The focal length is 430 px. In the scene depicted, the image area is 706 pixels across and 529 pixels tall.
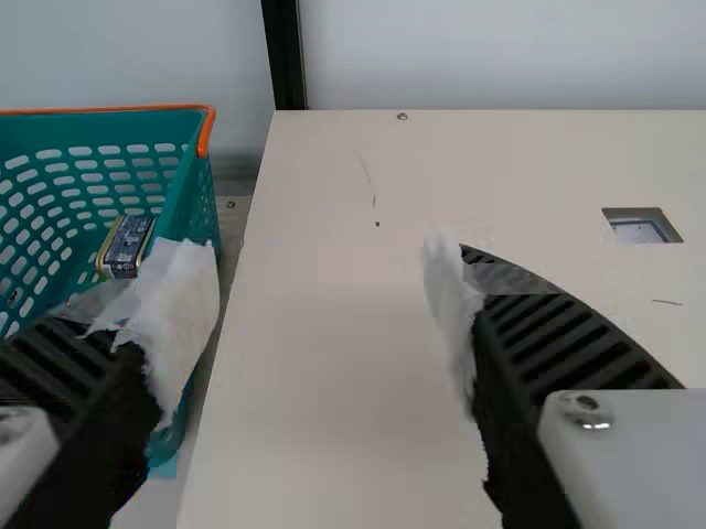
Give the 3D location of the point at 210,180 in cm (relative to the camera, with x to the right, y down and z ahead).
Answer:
(-16.6, -9.0, 50.0)

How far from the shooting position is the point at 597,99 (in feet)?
2.027

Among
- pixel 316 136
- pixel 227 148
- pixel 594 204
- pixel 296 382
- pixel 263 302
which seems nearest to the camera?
pixel 296 382

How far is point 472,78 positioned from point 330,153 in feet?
0.819

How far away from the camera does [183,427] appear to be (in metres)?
0.424

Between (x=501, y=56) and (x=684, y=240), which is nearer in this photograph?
(x=684, y=240)

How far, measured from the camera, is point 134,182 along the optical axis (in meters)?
0.563

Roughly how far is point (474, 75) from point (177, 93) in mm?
424

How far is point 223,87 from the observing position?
24.02 inches

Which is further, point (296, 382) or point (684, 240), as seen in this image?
point (684, 240)

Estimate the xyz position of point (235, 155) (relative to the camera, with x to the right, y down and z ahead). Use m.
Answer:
(-0.191, -0.165, 0.698)

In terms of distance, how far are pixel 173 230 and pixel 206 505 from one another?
0.206 metres

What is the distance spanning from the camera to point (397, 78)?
600mm

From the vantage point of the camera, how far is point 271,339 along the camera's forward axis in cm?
34.5

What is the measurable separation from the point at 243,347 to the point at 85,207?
38.6 cm

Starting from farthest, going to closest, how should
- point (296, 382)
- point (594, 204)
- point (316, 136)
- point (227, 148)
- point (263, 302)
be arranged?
point (227, 148) → point (316, 136) → point (594, 204) → point (263, 302) → point (296, 382)

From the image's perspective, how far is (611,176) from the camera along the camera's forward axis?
482 millimetres

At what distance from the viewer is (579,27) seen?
1.798 feet

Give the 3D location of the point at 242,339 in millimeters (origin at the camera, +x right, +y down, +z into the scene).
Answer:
(-89, 66, 345)

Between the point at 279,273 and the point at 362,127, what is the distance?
252 mm

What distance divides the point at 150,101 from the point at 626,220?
2.081 ft

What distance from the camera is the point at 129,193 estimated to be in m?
0.573

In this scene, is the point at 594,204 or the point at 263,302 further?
the point at 594,204
